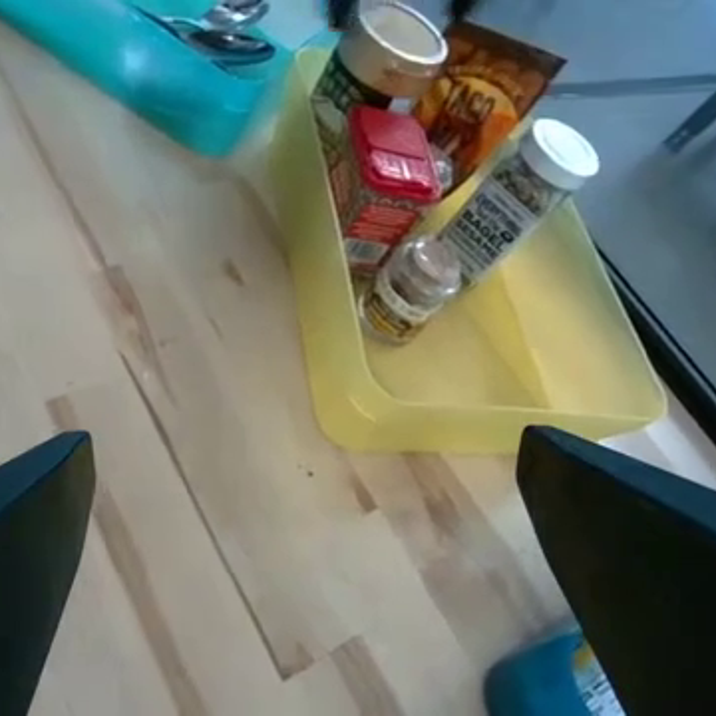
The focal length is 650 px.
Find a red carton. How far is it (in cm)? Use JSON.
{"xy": [390, 170], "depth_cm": 34.2}
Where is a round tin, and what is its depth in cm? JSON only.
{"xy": [390, 48], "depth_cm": 34.8}
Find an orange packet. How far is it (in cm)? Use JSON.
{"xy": [488, 84], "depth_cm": 40.6}
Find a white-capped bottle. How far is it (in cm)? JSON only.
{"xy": [506, 199], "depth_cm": 38.7}
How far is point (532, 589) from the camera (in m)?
0.334
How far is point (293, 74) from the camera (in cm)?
39.5
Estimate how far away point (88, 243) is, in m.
0.353
